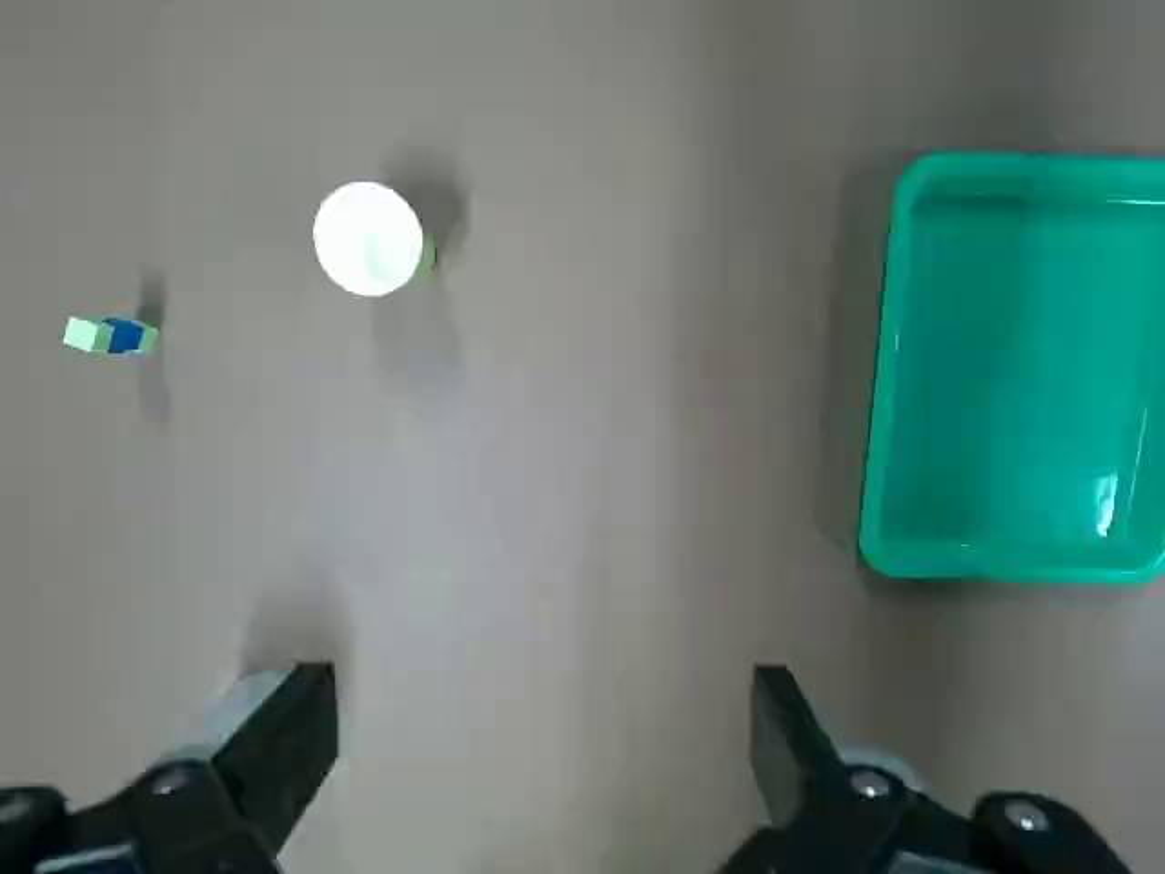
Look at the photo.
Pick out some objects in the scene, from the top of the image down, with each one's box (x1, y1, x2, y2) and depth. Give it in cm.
- green plastic tray: [859, 153, 1165, 583]; 57.9 cm
- white cup: [313, 182, 435, 297]; 48.1 cm
- green and blue block: [62, 317, 158, 355]; 52.3 cm

